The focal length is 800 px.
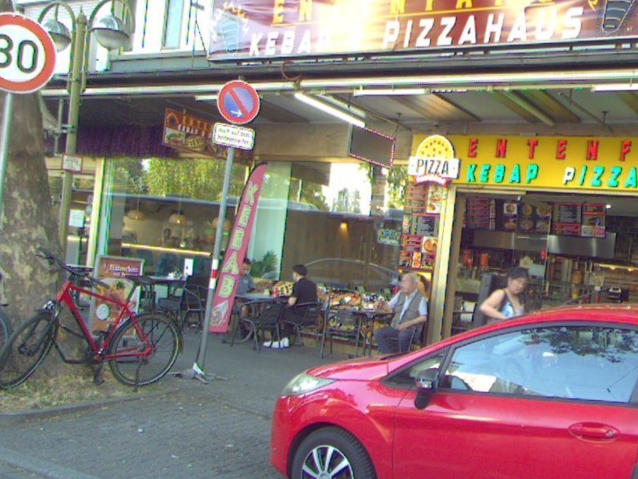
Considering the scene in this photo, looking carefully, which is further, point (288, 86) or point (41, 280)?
point (288, 86)

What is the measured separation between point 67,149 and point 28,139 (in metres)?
3.99

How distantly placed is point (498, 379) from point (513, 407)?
48cm

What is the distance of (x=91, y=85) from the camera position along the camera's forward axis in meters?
12.7

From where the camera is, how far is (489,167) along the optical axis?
10.5 meters

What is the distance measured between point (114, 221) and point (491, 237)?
7.24m

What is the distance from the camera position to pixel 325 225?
14.1m

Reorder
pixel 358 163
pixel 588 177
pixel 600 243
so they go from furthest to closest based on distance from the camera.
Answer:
pixel 600 243 > pixel 358 163 > pixel 588 177

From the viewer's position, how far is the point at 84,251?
17720mm

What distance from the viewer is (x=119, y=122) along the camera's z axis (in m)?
15.3

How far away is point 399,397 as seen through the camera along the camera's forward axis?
4393mm

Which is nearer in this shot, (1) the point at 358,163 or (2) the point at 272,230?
(1) the point at 358,163

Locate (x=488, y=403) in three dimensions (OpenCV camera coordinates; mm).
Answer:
(895, 832, 4102)

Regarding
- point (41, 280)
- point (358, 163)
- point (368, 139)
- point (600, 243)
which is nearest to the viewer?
point (41, 280)

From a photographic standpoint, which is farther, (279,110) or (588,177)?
(279,110)

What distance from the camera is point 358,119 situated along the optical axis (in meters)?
11.6

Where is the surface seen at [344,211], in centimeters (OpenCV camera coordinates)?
(42, -42, 1243)

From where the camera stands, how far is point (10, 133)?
22.3 feet

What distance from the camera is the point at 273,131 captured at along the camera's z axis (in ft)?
43.1

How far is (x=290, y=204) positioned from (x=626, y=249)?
6712mm

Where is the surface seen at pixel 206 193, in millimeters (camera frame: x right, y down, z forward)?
(-2869, -1159, 22008)

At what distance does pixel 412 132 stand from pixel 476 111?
1.36m

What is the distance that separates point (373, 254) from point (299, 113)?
399 centimetres
